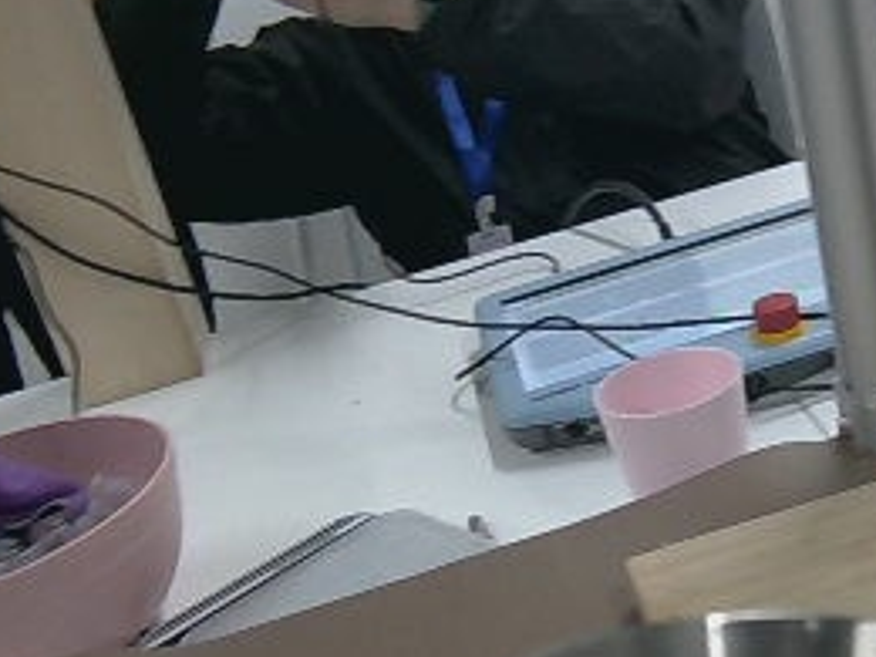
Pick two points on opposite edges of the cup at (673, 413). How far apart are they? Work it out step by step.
Real size ~ 6.9 cm
Endpoints: (611, 440), (741, 384)
Apparent size = sqrt((741 - 611)**2 + (440 - 384)**2) = 142 px
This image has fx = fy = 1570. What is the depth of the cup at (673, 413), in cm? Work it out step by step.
Distance = focal length * real size / apparent size = 1570 * 6.9 / 142 = 76.3 cm
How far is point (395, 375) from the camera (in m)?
1.104
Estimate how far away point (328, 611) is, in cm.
61.1
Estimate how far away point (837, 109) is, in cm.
55.9
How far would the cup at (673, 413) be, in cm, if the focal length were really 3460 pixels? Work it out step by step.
Distance = focal length * real size / apparent size = 3460 * 6.9 / 142 = 168.1 cm
